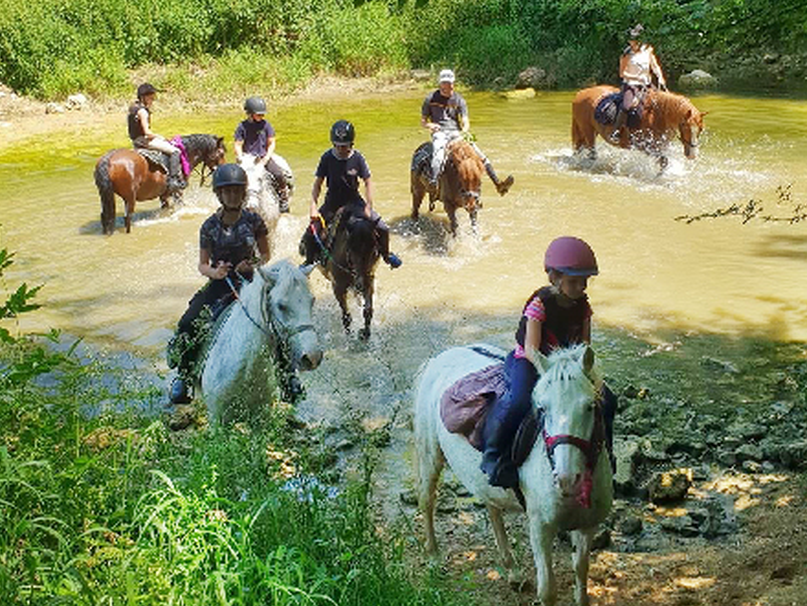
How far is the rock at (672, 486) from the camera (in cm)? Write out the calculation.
Opposite edges: (647, 485), (692, 485)
Real size: about 31.2 cm
Size in pixels = 692 - 647 = 45 px
Focal length: about 970 px
Distance from the camera = focal length * real size / size in pixels = 970 * 31.2 / 45 = 672.5 cm
